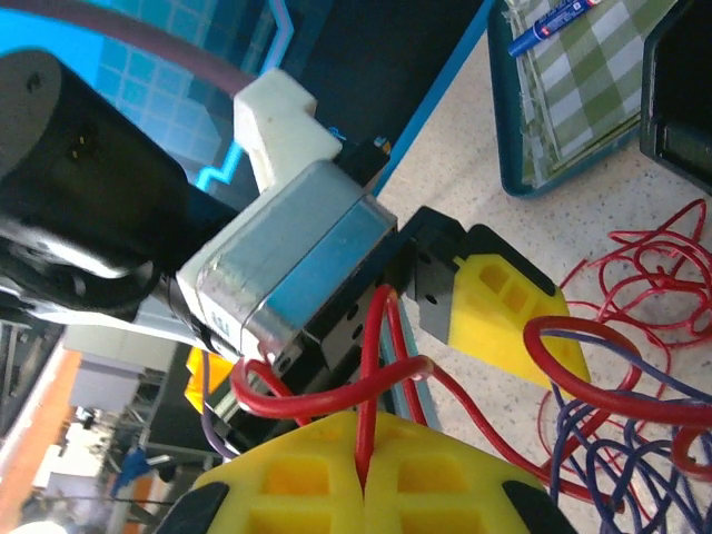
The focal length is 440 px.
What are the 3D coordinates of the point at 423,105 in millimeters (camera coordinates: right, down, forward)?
(96, -244, 638)

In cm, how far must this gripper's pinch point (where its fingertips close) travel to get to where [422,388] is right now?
32.4

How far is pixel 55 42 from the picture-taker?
21.27 inches

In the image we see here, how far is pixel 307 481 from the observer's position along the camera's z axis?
0.07 m

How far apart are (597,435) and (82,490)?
229.36 inches

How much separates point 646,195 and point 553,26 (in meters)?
0.20

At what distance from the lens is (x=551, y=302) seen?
15.9 centimetres

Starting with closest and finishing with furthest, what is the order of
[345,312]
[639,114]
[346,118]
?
[345,312]
[639,114]
[346,118]

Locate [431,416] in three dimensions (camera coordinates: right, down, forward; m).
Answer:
(0.064, 0.127, 0.379)

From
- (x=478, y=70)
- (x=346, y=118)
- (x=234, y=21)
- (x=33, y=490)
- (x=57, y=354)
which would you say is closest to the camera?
(x=478, y=70)

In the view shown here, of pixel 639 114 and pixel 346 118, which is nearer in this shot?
pixel 639 114

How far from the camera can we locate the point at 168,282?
183 millimetres

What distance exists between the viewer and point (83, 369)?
5342 millimetres

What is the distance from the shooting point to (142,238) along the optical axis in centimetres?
15.7

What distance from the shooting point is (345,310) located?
0.15 metres

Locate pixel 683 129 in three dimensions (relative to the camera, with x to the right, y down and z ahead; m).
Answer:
(0.162, -0.071, 0.214)

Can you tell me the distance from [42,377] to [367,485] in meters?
6.22

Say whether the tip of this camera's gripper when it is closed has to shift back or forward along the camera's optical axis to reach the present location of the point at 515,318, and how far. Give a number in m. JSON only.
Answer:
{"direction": "forward", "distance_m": 0.061}

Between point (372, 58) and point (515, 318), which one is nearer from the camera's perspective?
point (515, 318)

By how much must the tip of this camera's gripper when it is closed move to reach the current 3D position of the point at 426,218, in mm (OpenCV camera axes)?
(25, -55, 74)

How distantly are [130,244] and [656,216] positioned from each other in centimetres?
28.1

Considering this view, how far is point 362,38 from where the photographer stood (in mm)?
583

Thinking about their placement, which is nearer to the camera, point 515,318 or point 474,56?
point 515,318

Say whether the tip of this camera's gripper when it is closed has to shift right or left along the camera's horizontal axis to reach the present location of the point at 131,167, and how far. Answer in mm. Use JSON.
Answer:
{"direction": "left", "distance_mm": 77}

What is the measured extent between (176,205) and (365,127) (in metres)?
0.54

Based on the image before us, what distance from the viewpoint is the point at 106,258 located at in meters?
0.15

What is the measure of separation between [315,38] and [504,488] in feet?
2.04
